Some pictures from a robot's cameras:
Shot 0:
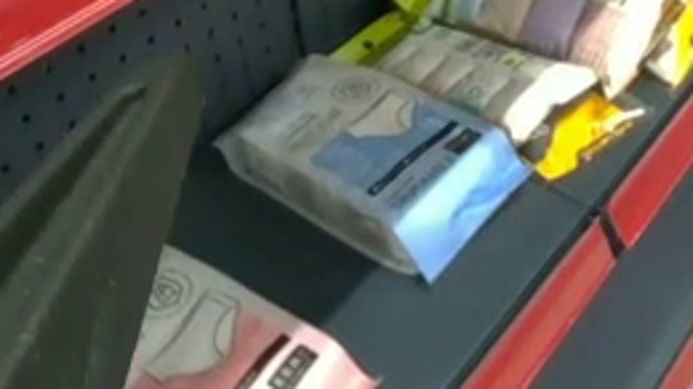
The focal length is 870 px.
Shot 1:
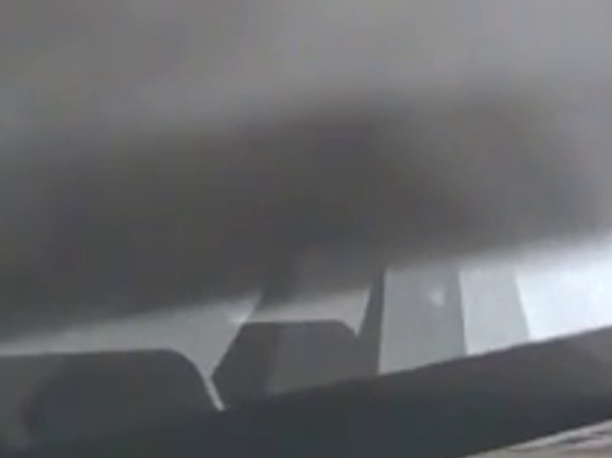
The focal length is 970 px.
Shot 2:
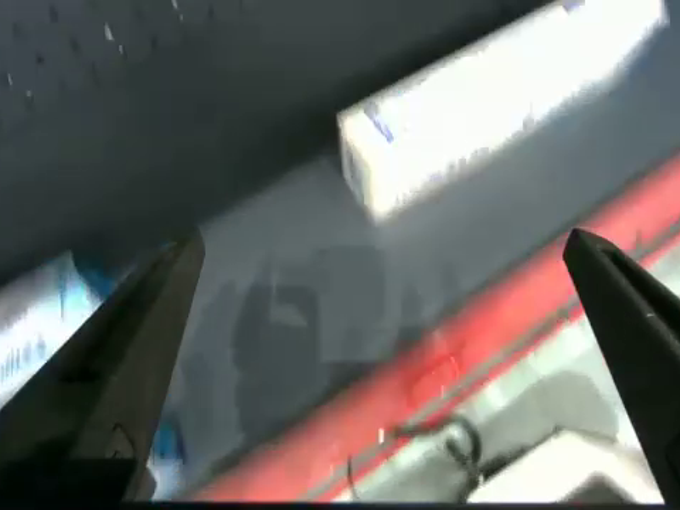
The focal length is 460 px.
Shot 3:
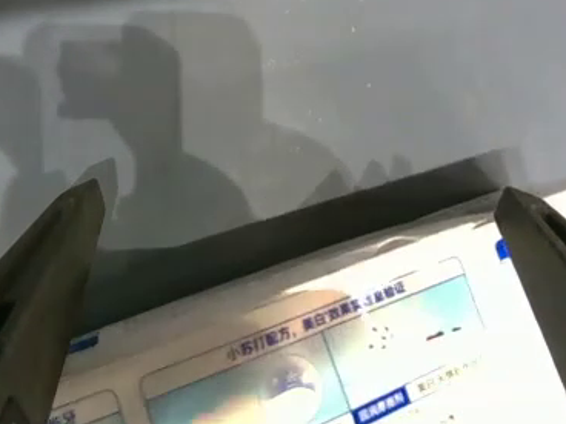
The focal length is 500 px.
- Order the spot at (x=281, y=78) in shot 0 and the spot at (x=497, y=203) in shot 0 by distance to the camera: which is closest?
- the spot at (x=497, y=203) in shot 0
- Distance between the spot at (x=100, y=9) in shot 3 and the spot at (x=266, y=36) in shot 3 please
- about 5.2 centimeters
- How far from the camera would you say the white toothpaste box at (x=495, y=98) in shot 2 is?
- about 26.3 centimeters
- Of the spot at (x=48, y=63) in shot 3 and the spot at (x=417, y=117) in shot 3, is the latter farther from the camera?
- yes
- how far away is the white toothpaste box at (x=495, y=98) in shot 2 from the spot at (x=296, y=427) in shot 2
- about 21.4 centimeters
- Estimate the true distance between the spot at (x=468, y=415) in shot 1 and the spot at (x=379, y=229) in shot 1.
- about 3.6 centimeters
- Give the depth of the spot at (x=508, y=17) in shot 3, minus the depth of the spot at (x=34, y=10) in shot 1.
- 2.6 centimeters
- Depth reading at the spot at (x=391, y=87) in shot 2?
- about 35.1 centimeters
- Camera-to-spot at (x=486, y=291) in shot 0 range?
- about 59.5 centimeters
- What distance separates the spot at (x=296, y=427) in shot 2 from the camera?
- about 25.2 centimeters
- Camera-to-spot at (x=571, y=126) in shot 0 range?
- about 66.7 centimeters
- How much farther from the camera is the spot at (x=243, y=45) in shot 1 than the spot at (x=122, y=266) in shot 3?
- 2.6 centimeters
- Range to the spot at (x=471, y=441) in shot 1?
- about 17.6 centimeters
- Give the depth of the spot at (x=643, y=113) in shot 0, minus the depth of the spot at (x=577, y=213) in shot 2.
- 39.9 centimeters
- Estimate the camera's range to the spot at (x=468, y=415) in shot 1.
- about 17.7 centimeters
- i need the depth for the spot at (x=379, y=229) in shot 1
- about 17.6 centimeters
